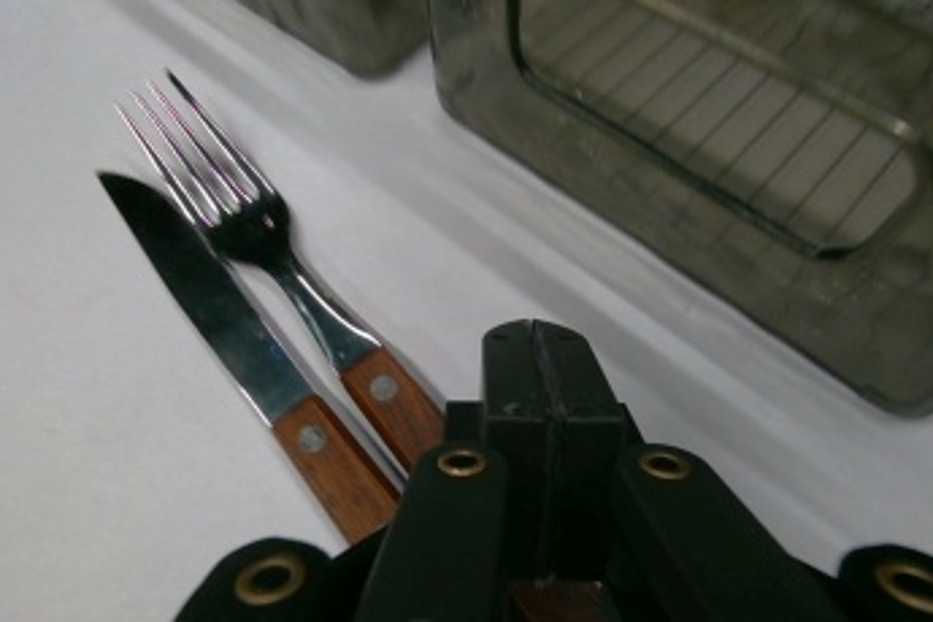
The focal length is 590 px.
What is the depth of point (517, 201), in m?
0.160
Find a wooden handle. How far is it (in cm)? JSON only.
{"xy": [358, 493], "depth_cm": 12.0}
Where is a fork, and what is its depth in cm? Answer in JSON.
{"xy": [225, 196], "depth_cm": 16.7}
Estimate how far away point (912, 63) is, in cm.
7.7
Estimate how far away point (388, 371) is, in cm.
13.2
